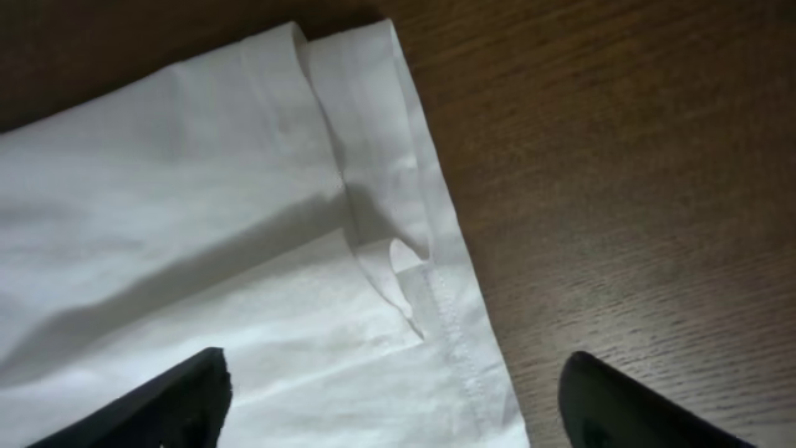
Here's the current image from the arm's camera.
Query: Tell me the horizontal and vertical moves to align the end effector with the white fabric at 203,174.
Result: 3.0 in to the left, 0.9 in up
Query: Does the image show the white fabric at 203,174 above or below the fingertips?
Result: above
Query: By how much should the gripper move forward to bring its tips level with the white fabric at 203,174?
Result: around 3.2 in
